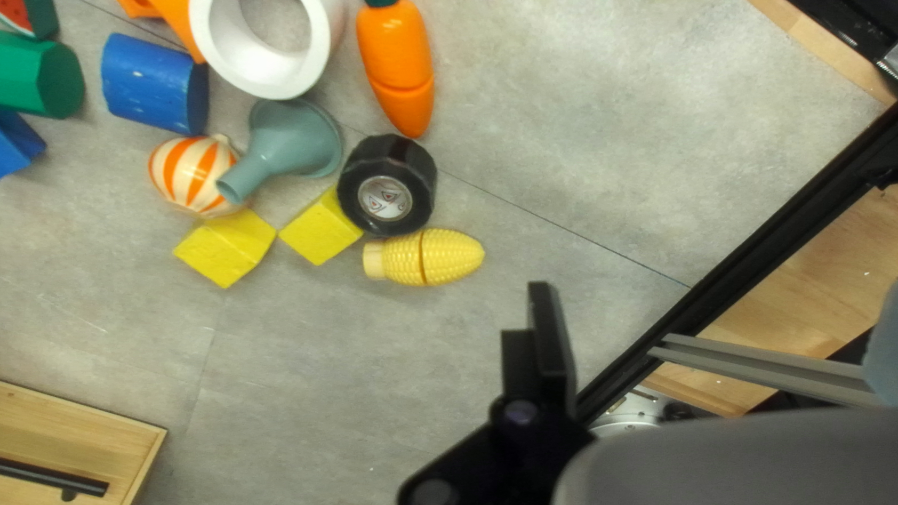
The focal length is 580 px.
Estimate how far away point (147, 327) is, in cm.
46.0
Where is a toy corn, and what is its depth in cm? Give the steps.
Location: (424, 257)
Edges: (362, 257), (484, 257)
Size in pixels = 484 − 362 = 122 px
Physical size ≈ 7.9 cm
Depth = focal length × physical size / size in pixels = 580 × 7.9 / 122 = 37.6 cm
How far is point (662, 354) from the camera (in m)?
0.414
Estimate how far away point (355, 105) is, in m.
0.327
